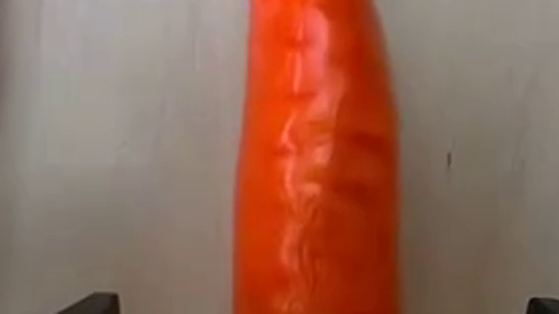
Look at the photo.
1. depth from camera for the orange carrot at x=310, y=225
9.8 centimetres.
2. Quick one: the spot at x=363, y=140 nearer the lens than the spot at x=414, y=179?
Yes.
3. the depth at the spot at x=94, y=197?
Close to 12.4 centimetres.
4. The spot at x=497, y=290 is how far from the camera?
Somewhere near 13.0 centimetres.
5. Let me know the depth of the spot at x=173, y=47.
That's 12.5 centimetres.
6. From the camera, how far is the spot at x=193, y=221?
I'd say 12.6 centimetres.
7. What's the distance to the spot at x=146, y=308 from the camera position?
That's 12.5 centimetres.
